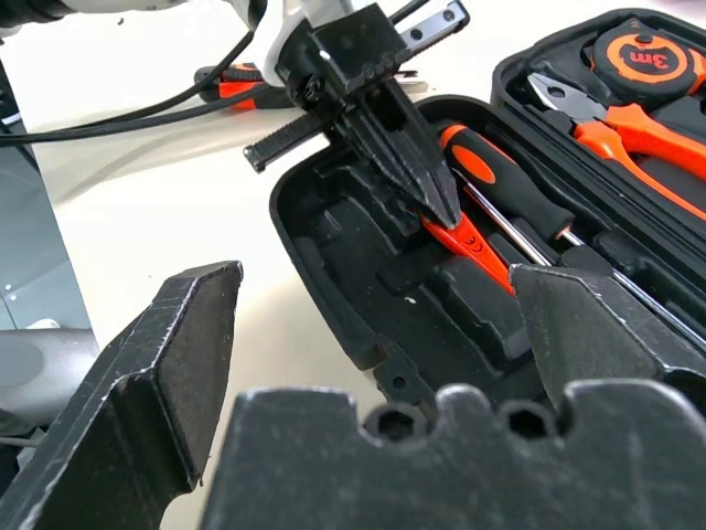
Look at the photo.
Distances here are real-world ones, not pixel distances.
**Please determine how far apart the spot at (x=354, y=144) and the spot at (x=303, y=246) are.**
2.1 in

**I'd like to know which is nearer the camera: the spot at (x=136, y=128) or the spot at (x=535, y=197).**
the spot at (x=535, y=197)

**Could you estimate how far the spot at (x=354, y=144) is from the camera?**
8.2 in

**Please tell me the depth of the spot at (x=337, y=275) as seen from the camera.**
8.2 in

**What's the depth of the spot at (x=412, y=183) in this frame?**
7.9 in

